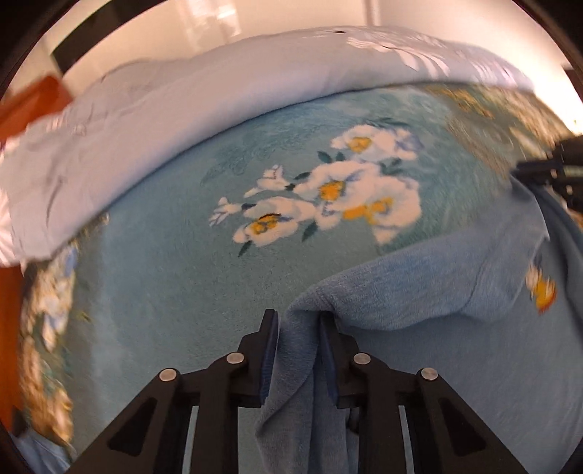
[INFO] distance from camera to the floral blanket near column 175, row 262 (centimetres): 18
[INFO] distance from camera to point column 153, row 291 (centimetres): 17
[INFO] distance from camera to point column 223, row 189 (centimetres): 22
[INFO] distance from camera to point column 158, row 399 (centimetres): 5
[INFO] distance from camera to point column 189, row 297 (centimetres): 17
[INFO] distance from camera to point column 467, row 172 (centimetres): 17
